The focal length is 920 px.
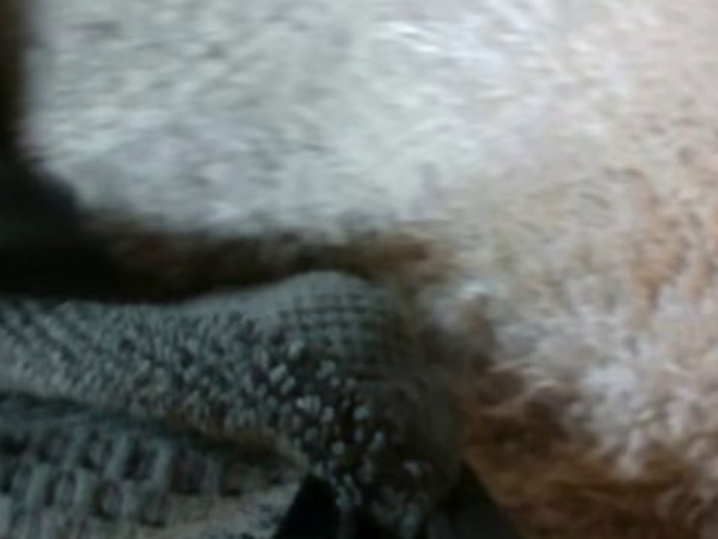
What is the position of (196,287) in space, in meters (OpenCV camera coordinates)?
(-0.023, 0.003, 0.131)

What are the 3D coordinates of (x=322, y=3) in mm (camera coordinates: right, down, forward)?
(-4, -30, 106)

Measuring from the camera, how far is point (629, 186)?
9.3cm

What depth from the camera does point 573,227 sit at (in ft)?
0.319

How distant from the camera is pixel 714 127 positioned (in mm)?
87

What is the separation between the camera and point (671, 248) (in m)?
0.093

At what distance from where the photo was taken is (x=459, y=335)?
4.30 inches

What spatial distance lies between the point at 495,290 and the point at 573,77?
25mm

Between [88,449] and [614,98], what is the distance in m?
0.079

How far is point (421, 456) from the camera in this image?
0.322 ft

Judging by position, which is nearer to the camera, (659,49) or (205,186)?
(659,49)

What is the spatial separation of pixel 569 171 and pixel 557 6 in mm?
16

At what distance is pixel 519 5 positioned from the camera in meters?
0.094

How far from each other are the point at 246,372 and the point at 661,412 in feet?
0.160

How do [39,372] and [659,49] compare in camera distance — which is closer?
[659,49]

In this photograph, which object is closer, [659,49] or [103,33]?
[659,49]

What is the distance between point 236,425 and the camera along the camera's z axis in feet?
0.382

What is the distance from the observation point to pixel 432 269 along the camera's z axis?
0.109m

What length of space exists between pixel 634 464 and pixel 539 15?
49 millimetres

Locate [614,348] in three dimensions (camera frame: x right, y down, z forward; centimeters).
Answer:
(2.7, 0.8, 9.9)
